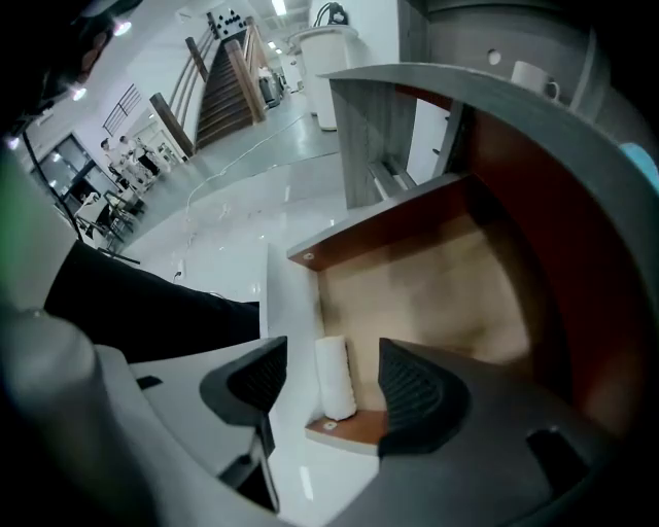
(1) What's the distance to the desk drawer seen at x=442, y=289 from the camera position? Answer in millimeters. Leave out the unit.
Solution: 133
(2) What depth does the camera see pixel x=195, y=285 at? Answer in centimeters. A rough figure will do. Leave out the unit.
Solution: 99
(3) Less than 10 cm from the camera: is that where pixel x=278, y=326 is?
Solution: no
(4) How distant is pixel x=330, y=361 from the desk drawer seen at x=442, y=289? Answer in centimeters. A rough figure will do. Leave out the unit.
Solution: 14
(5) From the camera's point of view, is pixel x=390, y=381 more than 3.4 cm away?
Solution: yes
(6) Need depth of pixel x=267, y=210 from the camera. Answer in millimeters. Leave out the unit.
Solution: 1108
